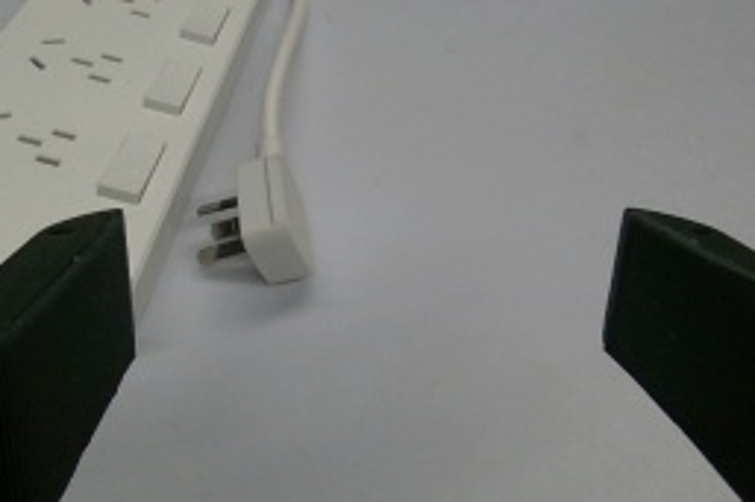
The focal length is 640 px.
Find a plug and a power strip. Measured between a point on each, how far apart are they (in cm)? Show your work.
Plug: at (262, 236), depth ≈ 20.0 cm
Power strip: at (66, 133), depth ≈ 21.6 cm
Offset across the image ≈ 7.7 cm
Depth offset = 21.6 - 20.0 = 1.6 cm
Distance = √(offset across the image² + depth offset²) = √(7.7² + 1.6²) = 7.9 cm
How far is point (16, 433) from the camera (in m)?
0.069
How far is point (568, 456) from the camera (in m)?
0.210
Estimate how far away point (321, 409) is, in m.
0.202
